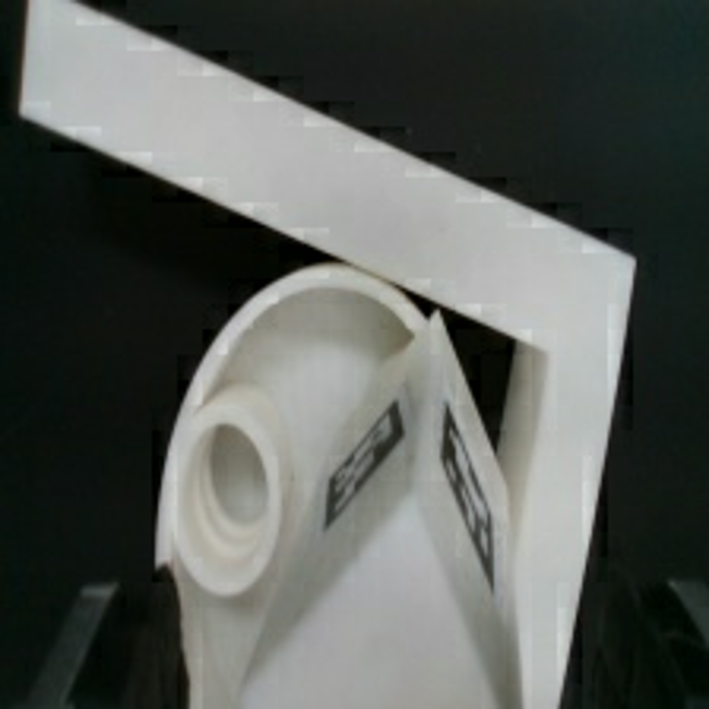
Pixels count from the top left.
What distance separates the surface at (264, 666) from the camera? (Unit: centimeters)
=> 8.4 cm
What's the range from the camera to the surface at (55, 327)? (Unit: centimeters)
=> 16.9 cm
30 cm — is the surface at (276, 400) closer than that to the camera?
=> Yes
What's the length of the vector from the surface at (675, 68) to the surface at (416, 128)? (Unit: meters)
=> 0.085 m
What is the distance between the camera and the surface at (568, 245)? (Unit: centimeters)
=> 14.0 cm
